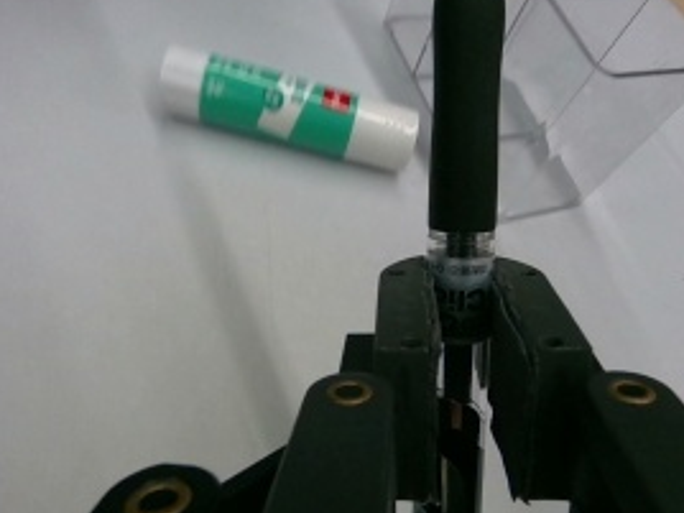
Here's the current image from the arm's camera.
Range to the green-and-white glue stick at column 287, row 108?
About 21.0 cm.
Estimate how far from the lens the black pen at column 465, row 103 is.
About 9.2 cm.
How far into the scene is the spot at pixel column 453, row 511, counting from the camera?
About 8.7 cm.
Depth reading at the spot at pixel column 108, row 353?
About 17.7 cm.
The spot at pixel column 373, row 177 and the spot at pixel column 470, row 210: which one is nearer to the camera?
The spot at pixel column 470, row 210.
